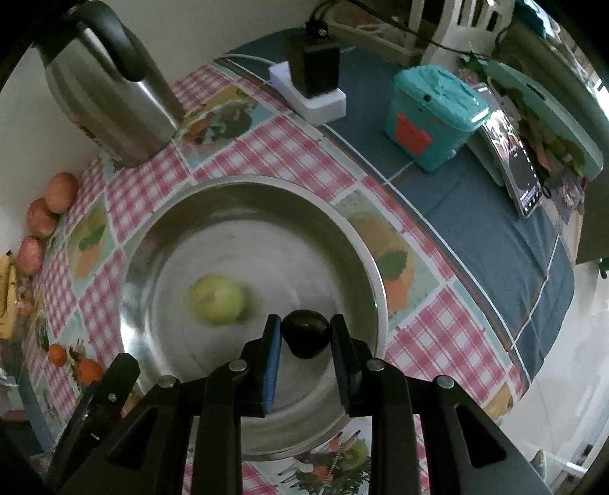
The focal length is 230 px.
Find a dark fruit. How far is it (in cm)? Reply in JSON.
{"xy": [305, 337], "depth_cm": 11.5}
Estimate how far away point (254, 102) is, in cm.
23.8
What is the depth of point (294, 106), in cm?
22.4
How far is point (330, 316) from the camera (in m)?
0.18
